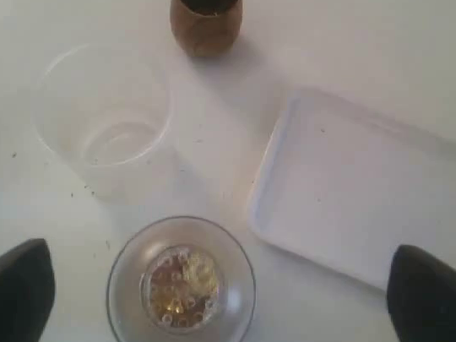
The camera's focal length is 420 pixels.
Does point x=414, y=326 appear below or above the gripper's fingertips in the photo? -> Below.
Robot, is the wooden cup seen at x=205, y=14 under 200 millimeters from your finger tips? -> No.
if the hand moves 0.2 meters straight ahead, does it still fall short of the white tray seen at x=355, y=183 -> Yes.
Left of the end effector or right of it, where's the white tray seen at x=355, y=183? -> right
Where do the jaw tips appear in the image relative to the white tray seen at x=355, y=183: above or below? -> Below.
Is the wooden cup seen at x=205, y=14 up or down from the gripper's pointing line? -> Up.
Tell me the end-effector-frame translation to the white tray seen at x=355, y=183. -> 141 millimeters to the right; 84 millimeters down; 290 millimeters forward.
